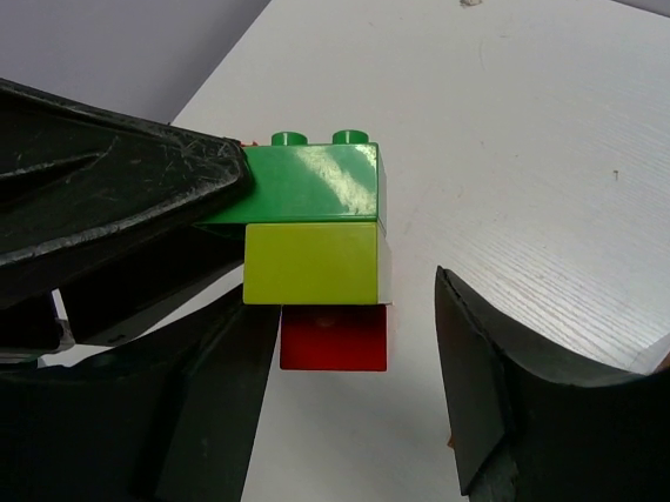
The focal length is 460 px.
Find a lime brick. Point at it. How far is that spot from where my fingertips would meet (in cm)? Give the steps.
Where the fingertips would meet: at (356, 280), depth ≈ 14.9 cm
Lime brick: at (299, 262), depth ≈ 10.6 cm
Ahead = object depth − fingertip depth = 10.6 − 14.9 = -4.3 cm
Right of the fingertips ≈ -1.1 cm
Down from the fingertips ≈ -0.9 cm
Distance = √(ahead² + right² + down²) = √((-4.3)² + (-1.1)² + (-0.9)²) = 4.5 cm
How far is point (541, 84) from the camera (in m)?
0.46
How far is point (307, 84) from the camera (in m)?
0.56
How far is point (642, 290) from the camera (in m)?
0.37
